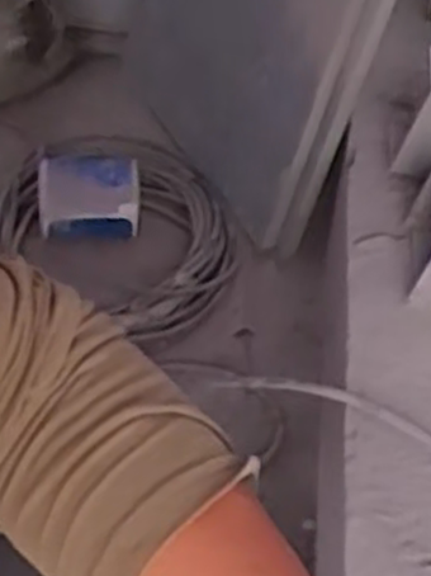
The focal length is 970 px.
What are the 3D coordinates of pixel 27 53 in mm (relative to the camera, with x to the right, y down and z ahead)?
(-264, -328, 1363)

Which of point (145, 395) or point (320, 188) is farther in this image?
point (320, 188)

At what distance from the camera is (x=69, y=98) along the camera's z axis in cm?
150.8

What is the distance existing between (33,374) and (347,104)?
81.5 centimetres

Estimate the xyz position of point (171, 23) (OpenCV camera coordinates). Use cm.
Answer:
(-5.9, -35.9, 132.3)

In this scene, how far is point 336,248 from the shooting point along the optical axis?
3.325 feet

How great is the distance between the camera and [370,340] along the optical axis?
0.911 metres

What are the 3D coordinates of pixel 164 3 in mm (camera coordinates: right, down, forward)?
(-70, -386, 1321)

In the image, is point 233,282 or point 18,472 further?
point 233,282

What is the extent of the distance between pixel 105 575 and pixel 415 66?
3.283 ft

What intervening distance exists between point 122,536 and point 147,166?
1010 millimetres

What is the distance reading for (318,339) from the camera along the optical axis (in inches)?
46.41

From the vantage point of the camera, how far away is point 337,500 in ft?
2.600

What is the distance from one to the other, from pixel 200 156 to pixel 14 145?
0.872ft

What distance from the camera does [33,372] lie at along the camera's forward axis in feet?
1.227

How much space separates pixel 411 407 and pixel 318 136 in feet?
1.350

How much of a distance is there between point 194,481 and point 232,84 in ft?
3.213

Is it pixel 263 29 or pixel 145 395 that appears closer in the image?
pixel 145 395

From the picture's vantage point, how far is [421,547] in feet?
2.453

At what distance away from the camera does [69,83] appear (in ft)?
4.967

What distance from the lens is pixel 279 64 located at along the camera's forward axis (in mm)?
1164
